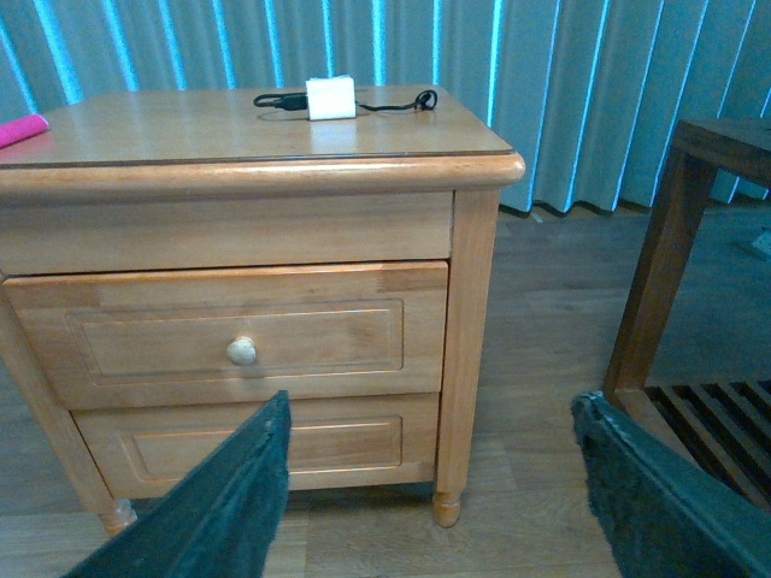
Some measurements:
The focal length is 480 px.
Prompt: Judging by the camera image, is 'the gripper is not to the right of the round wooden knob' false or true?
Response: false

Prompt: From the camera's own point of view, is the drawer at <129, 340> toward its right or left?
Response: left

